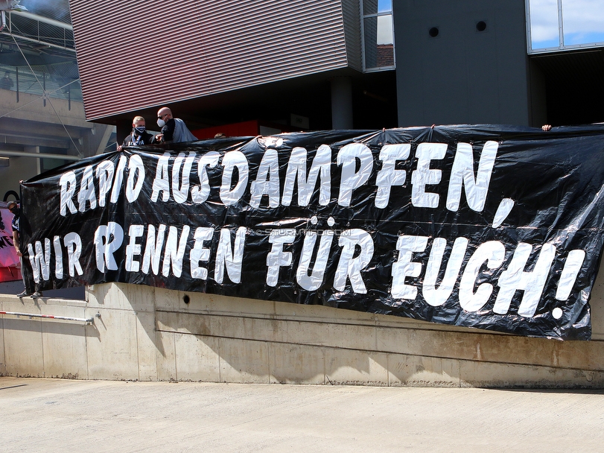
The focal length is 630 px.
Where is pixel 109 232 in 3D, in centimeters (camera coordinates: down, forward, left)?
(8, 948, 288)

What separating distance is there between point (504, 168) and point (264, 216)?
296 centimetres

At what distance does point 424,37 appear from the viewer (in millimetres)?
12529

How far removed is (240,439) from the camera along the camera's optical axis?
543cm

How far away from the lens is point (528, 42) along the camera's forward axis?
1180 centimetres

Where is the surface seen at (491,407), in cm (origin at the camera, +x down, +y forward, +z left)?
(165, 574, -172)

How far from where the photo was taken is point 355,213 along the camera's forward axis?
23.4 feet

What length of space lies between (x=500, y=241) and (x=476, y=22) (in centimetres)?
720

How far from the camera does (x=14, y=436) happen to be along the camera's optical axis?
21.2 feet

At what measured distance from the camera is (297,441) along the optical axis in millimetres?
5202

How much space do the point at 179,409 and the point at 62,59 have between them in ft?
84.2

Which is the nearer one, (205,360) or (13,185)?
(205,360)

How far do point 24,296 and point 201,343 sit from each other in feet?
14.0

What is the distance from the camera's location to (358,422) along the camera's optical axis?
18.6 ft

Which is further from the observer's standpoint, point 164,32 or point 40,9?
point 40,9

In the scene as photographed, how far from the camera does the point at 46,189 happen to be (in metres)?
10.5

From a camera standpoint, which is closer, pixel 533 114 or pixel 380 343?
pixel 380 343

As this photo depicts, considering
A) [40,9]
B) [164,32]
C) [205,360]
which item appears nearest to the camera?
[205,360]

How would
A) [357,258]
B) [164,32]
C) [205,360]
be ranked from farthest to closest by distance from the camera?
1. [164,32]
2. [205,360]
3. [357,258]

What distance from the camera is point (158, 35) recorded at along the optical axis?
15.1m

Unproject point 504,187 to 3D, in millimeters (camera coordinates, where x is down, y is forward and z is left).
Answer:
(-385, 6229, -1996)

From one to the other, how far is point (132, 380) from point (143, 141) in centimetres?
361

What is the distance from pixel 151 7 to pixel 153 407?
1088cm
